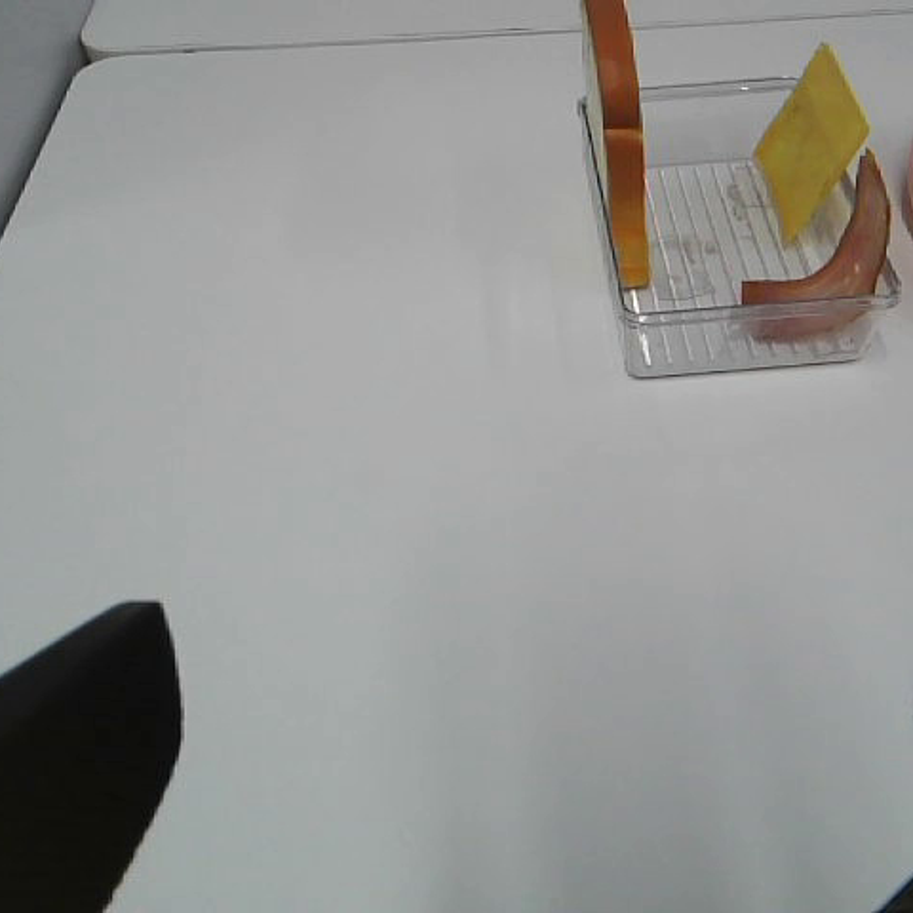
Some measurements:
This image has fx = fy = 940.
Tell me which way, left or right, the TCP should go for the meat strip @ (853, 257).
Right.
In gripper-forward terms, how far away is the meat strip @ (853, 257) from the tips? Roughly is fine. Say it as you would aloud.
Thirty-six centimetres.
